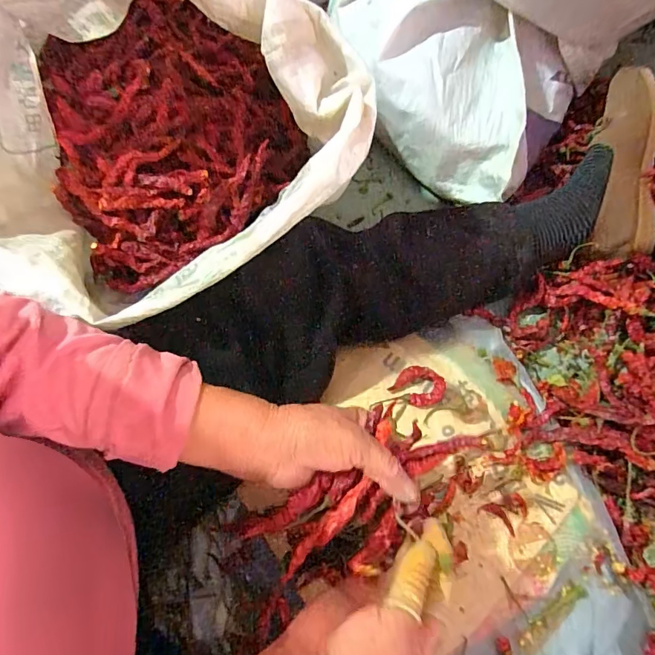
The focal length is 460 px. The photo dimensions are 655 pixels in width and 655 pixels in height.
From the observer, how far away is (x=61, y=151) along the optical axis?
481mm

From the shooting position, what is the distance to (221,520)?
1.438 feet

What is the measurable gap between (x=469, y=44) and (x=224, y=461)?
0.559m

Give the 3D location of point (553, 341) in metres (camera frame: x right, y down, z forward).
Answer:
(0.263, 0.017, 0.531)

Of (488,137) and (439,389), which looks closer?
(439,389)

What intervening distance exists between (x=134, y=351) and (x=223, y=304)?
112 millimetres

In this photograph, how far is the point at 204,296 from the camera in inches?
16.00

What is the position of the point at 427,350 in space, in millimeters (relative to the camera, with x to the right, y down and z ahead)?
(110, 25, 501)

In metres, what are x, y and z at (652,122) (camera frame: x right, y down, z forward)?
(0.369, -0.233, 0.518)

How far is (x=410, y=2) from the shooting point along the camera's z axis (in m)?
0.538

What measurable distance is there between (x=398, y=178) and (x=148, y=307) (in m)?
0.434

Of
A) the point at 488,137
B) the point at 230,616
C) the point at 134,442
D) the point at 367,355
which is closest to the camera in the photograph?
the point at 134,442

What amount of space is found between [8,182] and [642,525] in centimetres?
69.1

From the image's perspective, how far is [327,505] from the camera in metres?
0.325

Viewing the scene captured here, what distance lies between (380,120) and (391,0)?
5.18 inches

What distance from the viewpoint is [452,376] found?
0.482 m

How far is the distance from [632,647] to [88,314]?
51.9cm

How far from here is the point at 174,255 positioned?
46.3cm

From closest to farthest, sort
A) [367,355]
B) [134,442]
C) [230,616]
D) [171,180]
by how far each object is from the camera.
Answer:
[134,442] → [230,616] → [171,180] → [367,355]

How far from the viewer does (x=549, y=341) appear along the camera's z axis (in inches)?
20.89

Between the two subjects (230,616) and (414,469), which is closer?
(414,469)

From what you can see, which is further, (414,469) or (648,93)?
(648,93)

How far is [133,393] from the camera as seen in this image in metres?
0.297
